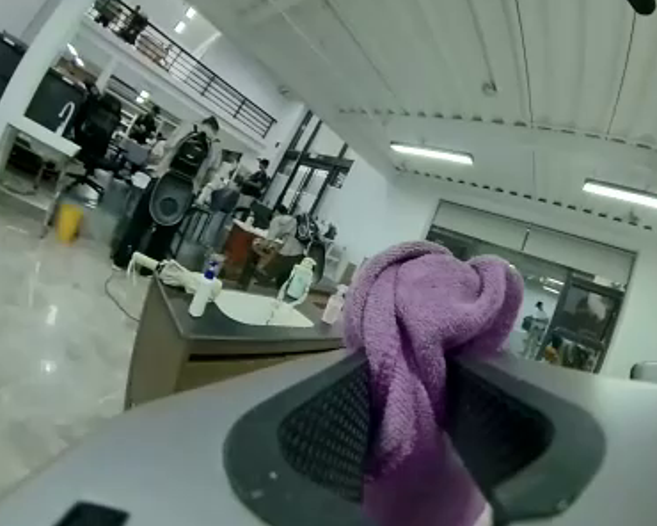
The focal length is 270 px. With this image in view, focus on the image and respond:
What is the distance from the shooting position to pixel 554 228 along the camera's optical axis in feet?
10.393

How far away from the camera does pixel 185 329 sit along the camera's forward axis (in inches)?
29.23

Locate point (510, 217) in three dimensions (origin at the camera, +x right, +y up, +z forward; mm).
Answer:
(2945, 679, 3663)

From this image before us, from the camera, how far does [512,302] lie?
0.092 m

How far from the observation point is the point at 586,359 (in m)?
2.860

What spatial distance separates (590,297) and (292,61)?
5512 mm

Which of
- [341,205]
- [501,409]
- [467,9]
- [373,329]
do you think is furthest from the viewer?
[341,205]

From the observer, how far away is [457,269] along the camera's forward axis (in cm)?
9.7

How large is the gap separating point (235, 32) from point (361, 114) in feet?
6.576

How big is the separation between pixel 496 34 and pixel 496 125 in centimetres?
115.5

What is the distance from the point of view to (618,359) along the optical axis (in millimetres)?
2428

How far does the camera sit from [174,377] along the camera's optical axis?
740mm

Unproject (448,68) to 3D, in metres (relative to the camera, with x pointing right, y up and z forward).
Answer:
(0.980, 1.711, 1.799)

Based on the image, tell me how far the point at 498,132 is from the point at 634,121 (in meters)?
1.350

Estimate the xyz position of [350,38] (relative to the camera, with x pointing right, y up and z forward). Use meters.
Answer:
(0.096, 2.121, 2.034)

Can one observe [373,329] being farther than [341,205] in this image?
No

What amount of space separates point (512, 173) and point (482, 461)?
12.998 feet

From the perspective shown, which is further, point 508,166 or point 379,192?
point 379,192

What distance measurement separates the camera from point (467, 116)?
91.87 inches

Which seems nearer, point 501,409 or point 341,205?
point 501,409

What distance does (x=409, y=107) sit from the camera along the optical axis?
2750 mm

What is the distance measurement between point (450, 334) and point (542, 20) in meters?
2.092

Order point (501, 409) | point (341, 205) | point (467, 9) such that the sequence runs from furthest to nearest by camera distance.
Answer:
1. point (341, 205)
2. point (467, 9)
3. point (501, 409)
